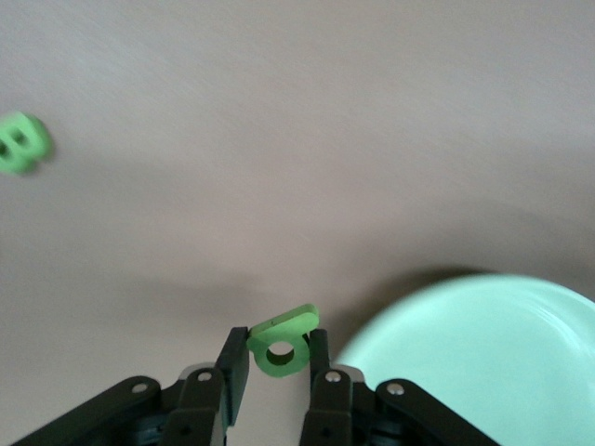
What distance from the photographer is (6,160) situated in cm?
19.3

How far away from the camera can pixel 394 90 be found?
20.1 centimetres

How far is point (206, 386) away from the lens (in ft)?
0.370

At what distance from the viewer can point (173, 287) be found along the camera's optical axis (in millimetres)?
218

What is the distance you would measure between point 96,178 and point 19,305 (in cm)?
9.3

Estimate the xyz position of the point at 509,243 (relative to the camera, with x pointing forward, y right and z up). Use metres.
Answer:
(0.220, 0.128, -0.010)

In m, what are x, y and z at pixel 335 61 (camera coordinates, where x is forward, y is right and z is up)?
(0.197, 0.019, 0.091)

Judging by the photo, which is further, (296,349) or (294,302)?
(294,302)

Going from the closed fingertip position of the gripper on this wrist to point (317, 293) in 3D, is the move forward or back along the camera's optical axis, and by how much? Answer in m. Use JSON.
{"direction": "forward", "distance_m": 0.057}

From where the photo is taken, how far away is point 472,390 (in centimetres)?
23.2

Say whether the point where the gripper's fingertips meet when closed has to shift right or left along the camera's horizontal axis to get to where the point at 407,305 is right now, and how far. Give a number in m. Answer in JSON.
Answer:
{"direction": "right", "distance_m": 0.068}

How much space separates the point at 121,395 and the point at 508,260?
217mm

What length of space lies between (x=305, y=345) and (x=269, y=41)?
15.8cm

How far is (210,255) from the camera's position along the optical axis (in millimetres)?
215

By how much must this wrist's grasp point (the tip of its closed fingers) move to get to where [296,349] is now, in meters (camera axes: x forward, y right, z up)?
(-0.011, 0.008, 0.010)

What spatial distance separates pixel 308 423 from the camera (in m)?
0.089

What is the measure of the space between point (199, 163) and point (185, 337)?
108 millimetres

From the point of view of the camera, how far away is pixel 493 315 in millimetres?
221

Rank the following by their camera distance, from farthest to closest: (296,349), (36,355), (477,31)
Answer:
(36,355) → (477,31) → (296,349)

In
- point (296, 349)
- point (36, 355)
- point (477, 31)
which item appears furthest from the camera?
point (36, 355)

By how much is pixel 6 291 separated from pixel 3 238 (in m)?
0.033

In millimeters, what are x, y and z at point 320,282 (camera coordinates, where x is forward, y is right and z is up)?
(220, 12, -34)

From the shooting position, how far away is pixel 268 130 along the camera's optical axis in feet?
0.665

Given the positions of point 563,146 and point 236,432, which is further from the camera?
point 236,432

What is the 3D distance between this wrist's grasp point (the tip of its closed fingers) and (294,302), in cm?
6.0

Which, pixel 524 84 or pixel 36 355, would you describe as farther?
pixel 36 355

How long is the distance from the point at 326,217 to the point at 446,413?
130mm
